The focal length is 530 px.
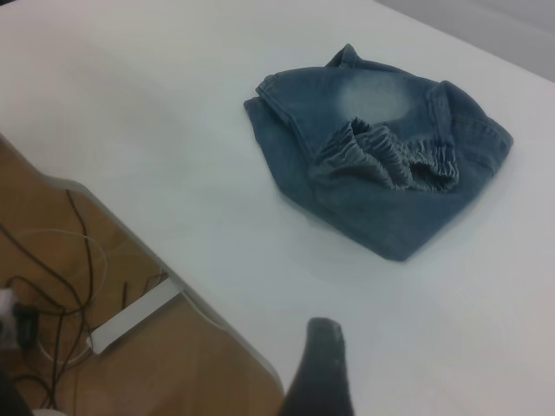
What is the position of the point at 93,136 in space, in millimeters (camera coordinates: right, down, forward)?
(-218, -93, 644)

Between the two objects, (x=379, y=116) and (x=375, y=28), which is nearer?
(x=379, y=116)

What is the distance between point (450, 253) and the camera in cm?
54.8

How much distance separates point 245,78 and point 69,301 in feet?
3.569

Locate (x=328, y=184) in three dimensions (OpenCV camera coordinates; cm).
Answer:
(5.7, -3.0, 54.5)

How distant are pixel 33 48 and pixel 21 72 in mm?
55

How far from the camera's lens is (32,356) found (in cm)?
143.9

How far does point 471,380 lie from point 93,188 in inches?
17.03

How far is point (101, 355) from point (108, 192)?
0.982m

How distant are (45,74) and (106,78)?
0.083 m

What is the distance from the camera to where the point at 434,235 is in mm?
545

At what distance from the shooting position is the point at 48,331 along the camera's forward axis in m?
1.486

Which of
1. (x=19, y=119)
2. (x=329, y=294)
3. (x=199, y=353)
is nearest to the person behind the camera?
(x=329, y=294)

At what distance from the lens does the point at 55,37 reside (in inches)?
30.17

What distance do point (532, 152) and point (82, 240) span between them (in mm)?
1400

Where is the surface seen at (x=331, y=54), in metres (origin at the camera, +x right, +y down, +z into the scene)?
(0.086, -0.232, 0.772)

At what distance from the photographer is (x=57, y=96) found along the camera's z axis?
2.255 ft

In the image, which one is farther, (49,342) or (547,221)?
(49,342)

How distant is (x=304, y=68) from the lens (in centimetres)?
69.1

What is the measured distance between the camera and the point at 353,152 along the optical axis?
0.506 m

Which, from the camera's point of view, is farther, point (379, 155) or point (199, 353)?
point (199, 353)

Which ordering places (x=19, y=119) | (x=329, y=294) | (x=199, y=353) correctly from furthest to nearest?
1. (x=199, y=353)
2. (x=19, y=119)
3. (x=329, y=294)

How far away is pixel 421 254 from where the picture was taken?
1.794ft
